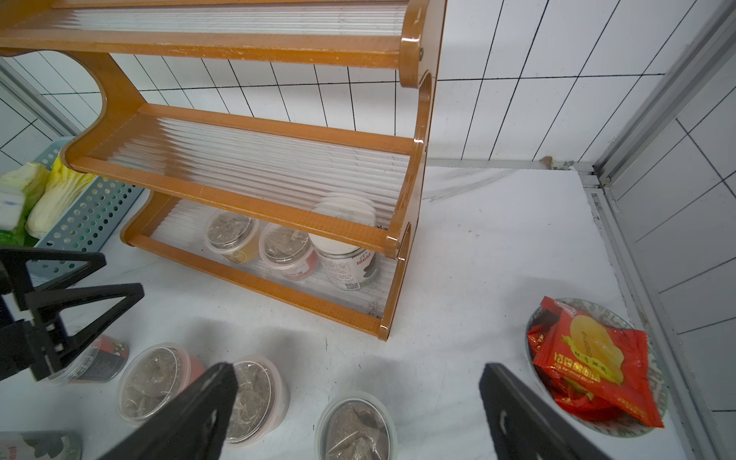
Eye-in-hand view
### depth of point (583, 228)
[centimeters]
39.6 cm

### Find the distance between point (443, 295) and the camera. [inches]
14.4 in

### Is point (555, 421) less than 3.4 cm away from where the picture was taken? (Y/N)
N

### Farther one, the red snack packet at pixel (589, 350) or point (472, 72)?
point (472, 72)

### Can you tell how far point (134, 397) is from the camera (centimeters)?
28.6 cm

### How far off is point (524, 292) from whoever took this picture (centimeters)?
35.5 cm

